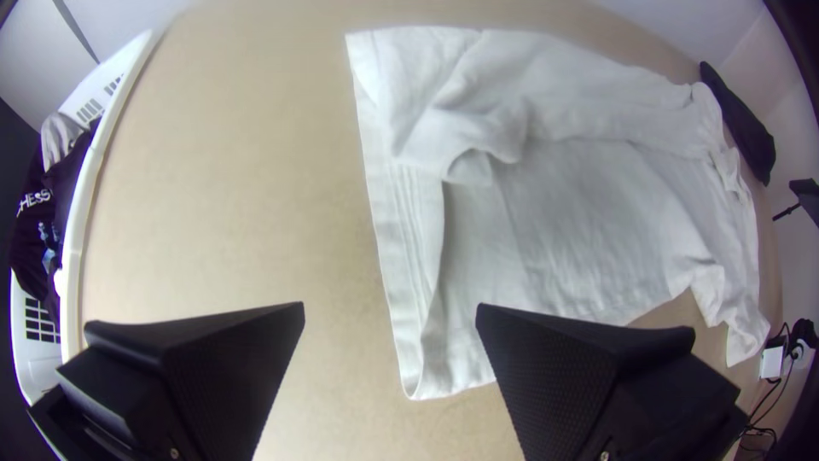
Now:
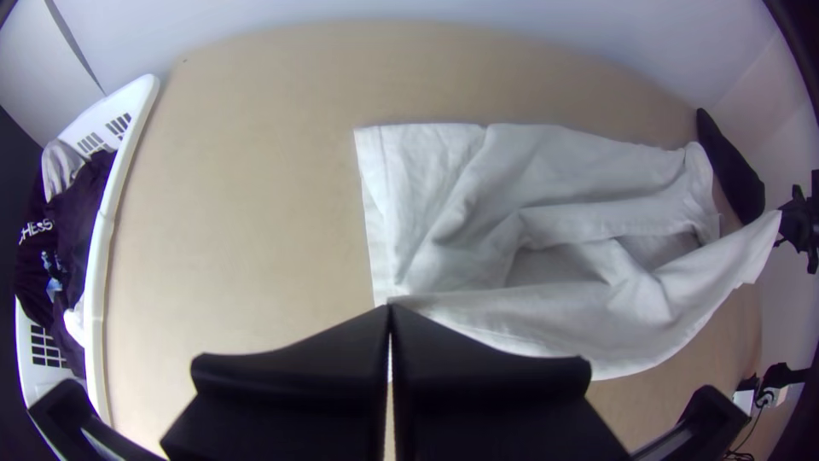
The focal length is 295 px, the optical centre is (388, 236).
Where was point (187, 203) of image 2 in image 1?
[175, 123]
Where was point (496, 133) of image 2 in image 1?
[492, 34]
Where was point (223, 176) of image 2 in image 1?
[212, 93]
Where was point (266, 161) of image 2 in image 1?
[256, 74]
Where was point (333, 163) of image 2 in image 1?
[325, 67]
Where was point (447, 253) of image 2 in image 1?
[451, 117]
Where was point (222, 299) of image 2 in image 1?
[198, 205]
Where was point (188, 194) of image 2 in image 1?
[176, 115]
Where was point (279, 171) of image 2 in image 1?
[269, 79]
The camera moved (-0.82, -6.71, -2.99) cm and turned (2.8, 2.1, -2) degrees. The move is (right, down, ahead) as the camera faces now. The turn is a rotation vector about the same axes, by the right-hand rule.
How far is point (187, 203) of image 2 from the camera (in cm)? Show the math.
Match in image 1: (175, 123)
Lens distortion: too large to triangulate
Depth ≈ 22.3 cm
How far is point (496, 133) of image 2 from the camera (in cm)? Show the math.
Match in image 1: (492, 34)
Lens distortion: too large to triangulate
Depth ≈ 22.8 cm
